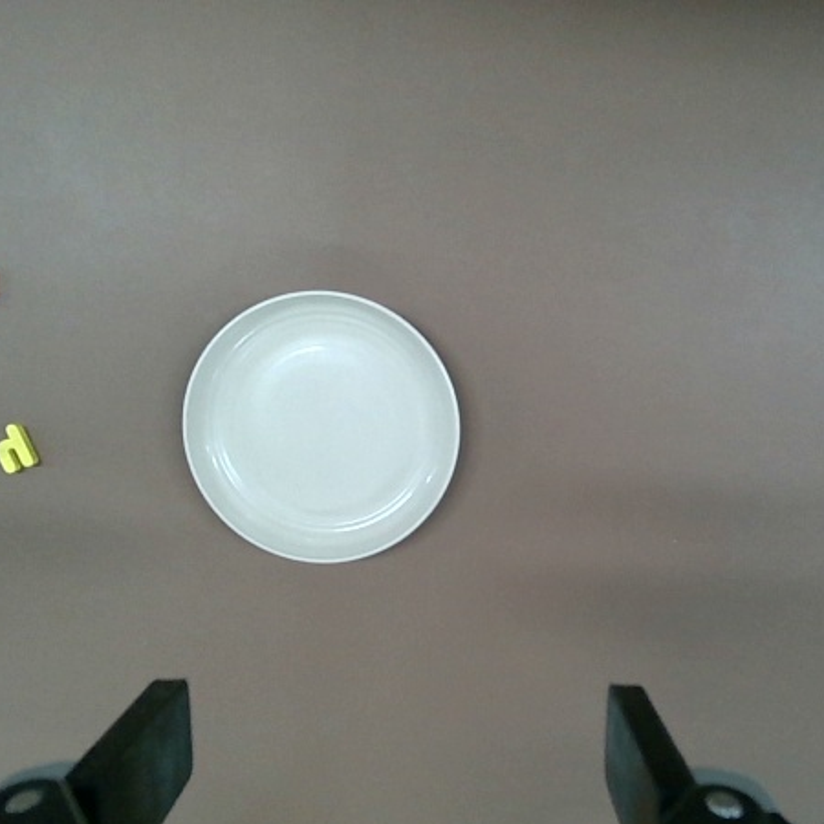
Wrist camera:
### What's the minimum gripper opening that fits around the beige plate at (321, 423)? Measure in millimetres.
201 mm

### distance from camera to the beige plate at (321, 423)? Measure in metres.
0.529 m

